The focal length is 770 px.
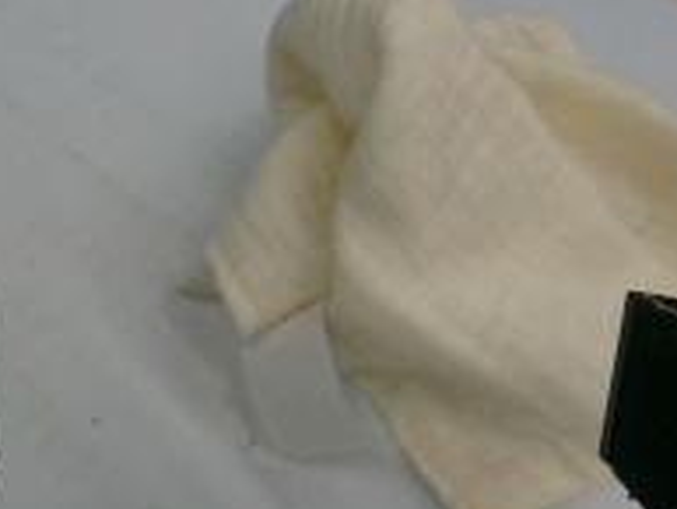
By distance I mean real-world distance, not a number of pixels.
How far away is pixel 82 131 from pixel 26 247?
0.059 m

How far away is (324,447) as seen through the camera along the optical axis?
0.201m

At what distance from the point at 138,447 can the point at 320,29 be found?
124 millimetres

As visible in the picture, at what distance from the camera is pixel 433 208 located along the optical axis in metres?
0.196

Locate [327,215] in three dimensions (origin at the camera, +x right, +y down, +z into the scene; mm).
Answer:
(-4, -10, 209)

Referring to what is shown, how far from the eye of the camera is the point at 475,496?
20.0 cm

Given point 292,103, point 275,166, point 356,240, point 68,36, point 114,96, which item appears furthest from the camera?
point 68,36

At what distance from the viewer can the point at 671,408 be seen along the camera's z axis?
9.4 cm

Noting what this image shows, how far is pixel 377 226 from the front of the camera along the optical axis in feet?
0.631

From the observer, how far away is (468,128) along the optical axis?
7.86 inches

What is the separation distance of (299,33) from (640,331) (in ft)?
0.487

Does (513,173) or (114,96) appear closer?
(513,173)

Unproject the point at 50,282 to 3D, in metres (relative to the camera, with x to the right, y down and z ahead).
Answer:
(-0.092, 0.009, 0.234)

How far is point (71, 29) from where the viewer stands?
322mm

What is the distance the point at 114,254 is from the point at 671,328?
187 millimetres

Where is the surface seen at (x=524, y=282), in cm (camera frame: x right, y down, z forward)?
(4.6, 0.8, 20.5)

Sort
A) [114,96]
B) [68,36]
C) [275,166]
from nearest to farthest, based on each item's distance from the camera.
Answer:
[275,166], [114,96], [68,36]

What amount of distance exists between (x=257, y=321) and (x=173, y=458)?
0.044 m

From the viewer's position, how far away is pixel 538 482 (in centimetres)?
20.5

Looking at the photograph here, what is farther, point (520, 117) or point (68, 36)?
point (68, 36)

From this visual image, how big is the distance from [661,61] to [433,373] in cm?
20.2

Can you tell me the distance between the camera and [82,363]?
0.216 meters

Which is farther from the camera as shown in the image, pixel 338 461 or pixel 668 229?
pixel 668 229
